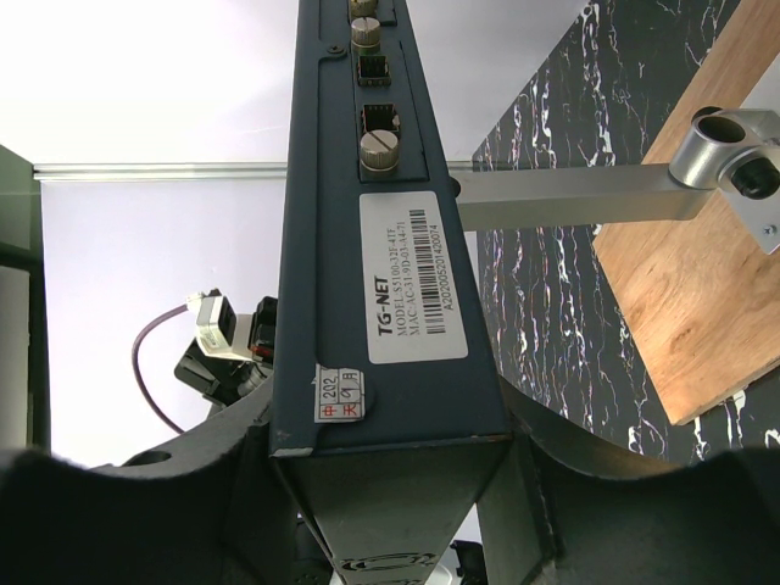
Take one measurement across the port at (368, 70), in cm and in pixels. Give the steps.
Actual span ≈ 1.0 cm
Edge pixels: (357, 70), (388, 70)
Span in pixels = 388 − 357 = 31 px
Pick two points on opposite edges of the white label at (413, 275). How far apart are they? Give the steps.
Actual span ≈ 1.9 cm
Edge pixels: (365, 279), (451, 273)
Span in pixels = √((451 − 365)² + (279 − 273)²) = 86 px
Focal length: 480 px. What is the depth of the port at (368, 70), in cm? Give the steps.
Distance from the camera = focal length × actual span ÷ span in pixels = 480 × 1.0 ÷ 31 = 15.5 cm
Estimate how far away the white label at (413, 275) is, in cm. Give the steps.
Distance from the camera = focal length × actual span ÷ span in pixels = 480 × 1.9 ÷ 86 = 10.6 cm
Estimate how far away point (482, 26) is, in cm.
62.3
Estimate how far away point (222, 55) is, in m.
0.663
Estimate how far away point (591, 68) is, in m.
0.568
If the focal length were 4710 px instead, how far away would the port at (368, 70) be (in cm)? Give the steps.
Distance from the camera = focal length × actual span ÷ span in pixels = 4710 × 1.0 ÷ 31 = 151.9 cm
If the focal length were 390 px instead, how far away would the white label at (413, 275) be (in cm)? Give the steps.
Distance from the camera = focal length × actual span ÷ span in pixels = 390 × 1.9 ÷ 86 = 8.6 cm
